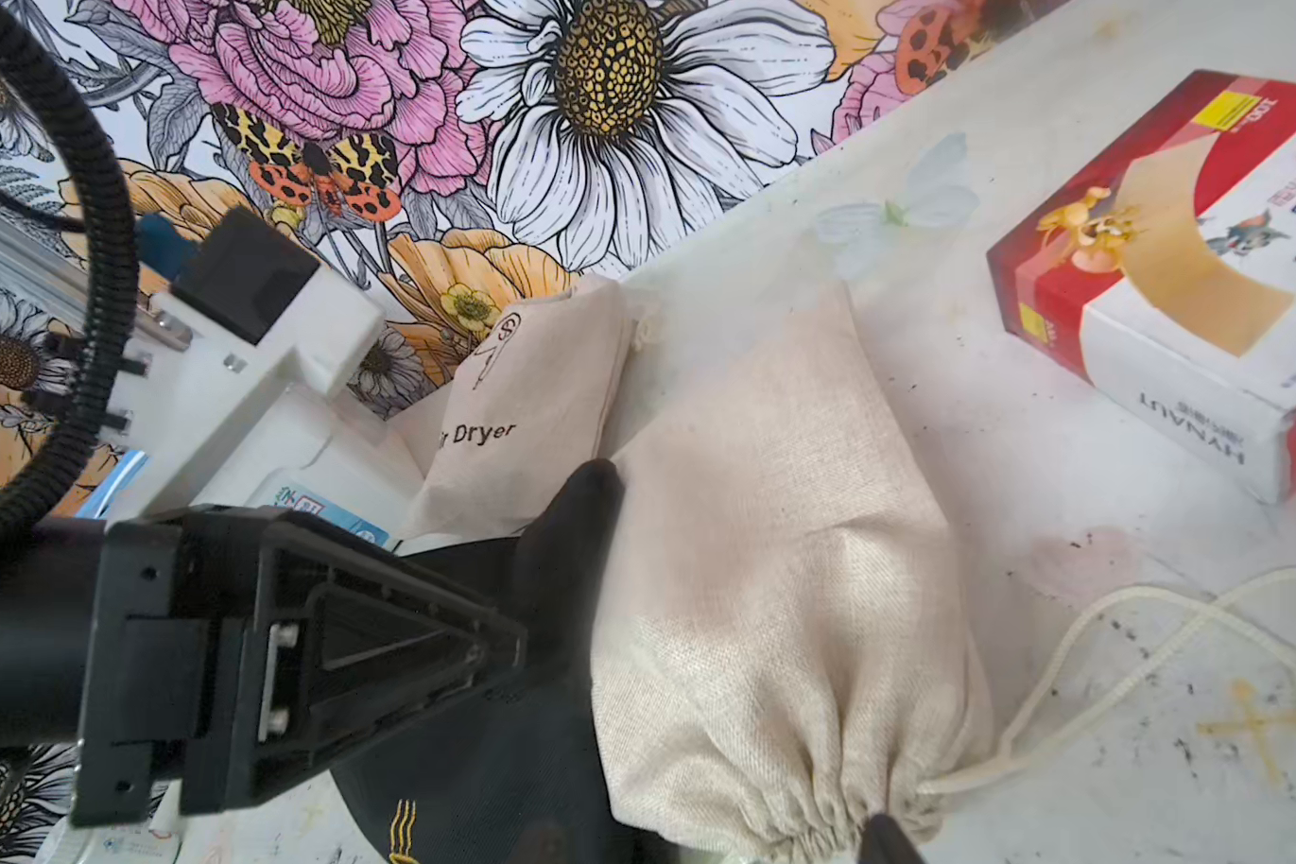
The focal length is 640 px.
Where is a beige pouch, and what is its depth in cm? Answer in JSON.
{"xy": [791, 693], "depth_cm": 18.3}
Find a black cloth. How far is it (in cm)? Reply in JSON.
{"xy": [495, 764], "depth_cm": 24.8}
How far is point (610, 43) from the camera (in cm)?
48.0
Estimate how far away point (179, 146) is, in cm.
57.0
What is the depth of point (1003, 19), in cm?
44.3
